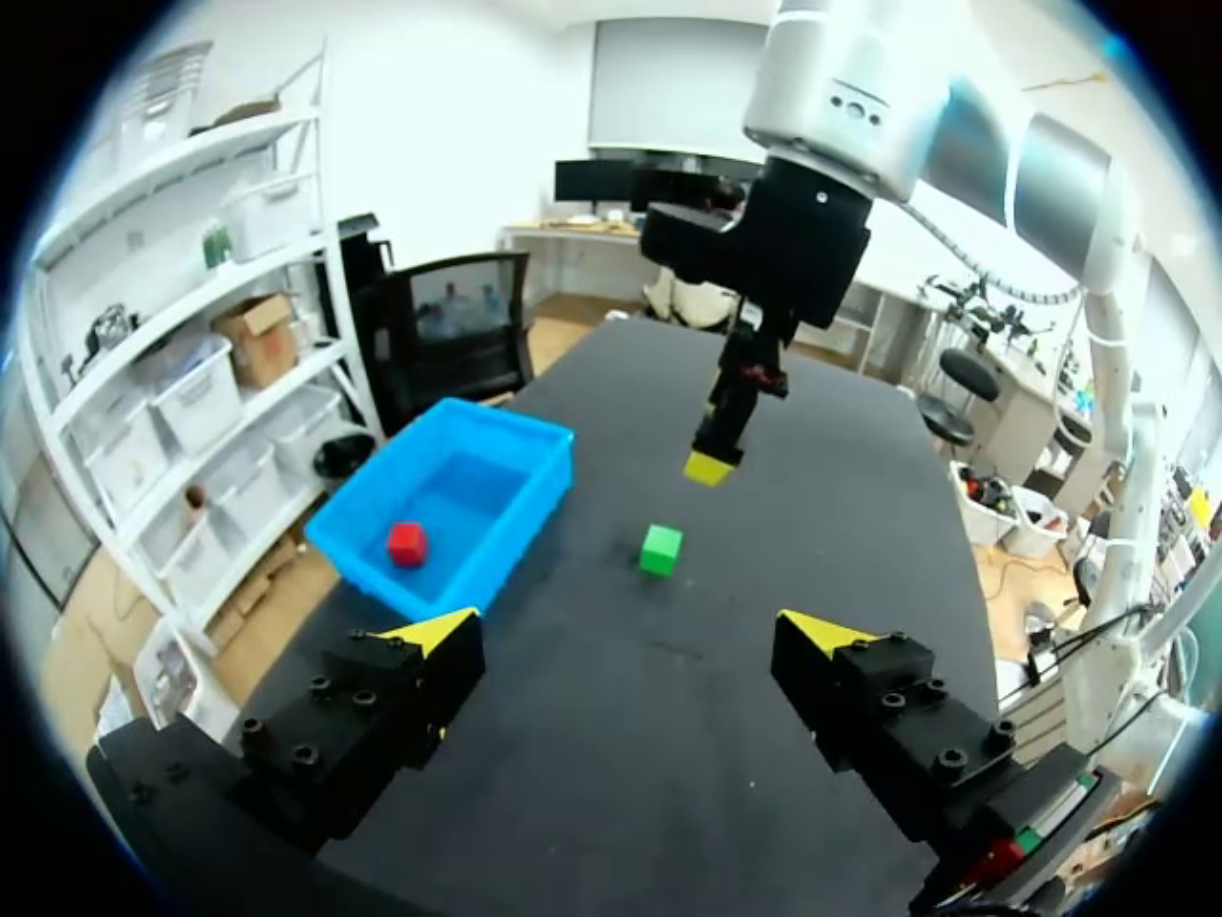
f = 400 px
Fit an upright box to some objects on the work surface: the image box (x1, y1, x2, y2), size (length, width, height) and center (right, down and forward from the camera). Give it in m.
- green cube: [640, 525, 684, 577]; [0.032, 0.030, 0.029]; [0.044, 0.085, 0.354] m

